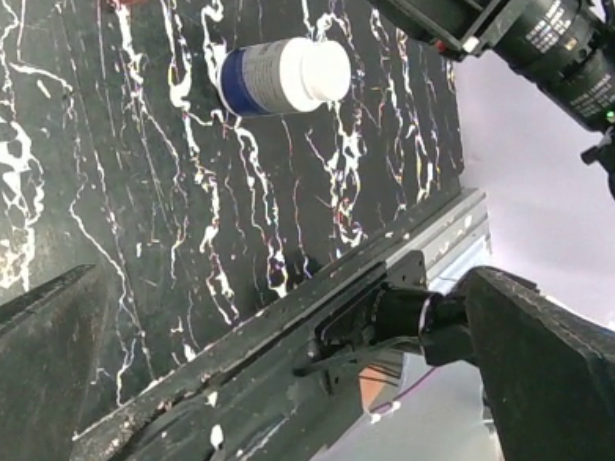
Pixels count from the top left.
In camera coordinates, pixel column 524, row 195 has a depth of 80.5 centimetres.
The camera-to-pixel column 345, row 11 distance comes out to 56.3 centimetres.
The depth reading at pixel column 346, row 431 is 60.0 centimetres.
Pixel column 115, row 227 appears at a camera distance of 37.9 centimetres.
